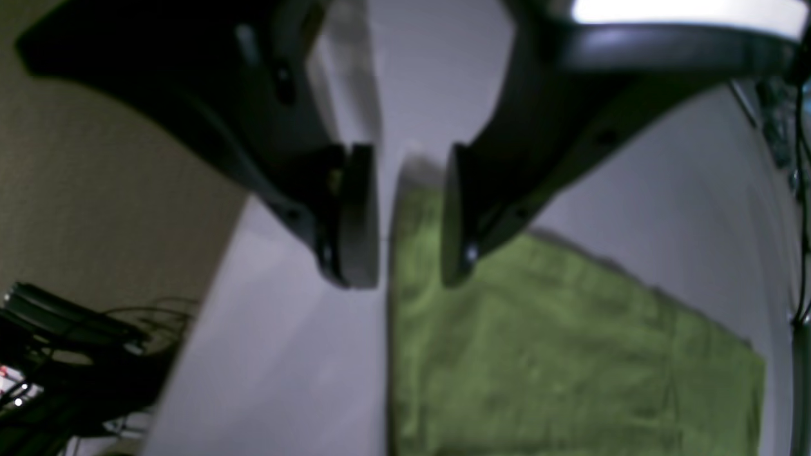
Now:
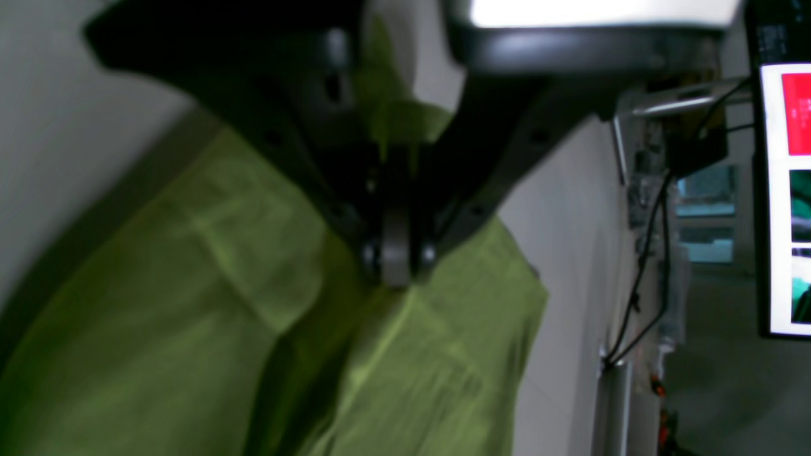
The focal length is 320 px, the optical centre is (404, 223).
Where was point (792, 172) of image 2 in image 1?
out of view
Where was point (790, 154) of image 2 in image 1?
out of view
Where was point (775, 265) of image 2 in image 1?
out of view
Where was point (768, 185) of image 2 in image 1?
out of view
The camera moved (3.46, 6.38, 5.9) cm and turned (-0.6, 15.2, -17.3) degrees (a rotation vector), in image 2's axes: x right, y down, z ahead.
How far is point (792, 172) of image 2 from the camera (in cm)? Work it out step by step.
Same point in image 1: out of view, so can't triangulate
Estimated depth ~ 48.5 cm
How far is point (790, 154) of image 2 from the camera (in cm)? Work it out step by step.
Same point in image 1: out of view, so can't triangulate
Estimated depth ~ 49.1 cm
